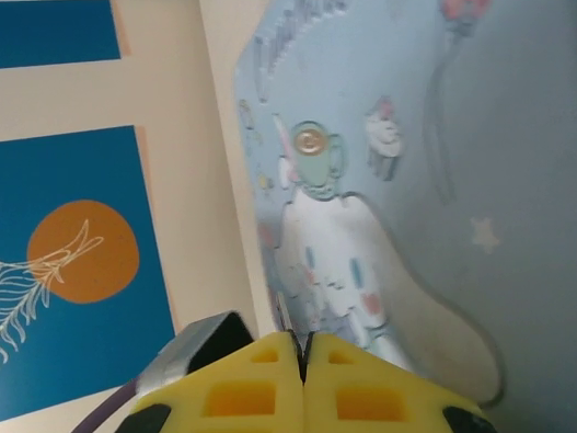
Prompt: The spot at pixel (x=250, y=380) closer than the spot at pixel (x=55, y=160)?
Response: Yep.

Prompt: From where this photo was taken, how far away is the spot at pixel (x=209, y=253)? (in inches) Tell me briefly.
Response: I'd say 29.5 inches.

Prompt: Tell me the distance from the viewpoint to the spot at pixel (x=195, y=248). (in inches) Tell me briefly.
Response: Approximately 29.2 inches.

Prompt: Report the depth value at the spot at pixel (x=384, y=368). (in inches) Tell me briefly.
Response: Its depth is about 3.0 inches.

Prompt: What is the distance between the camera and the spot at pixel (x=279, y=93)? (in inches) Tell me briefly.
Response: I'd say 5.5 inches.

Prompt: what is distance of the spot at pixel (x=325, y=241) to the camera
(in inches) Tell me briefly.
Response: Depth: 5.2 inches.

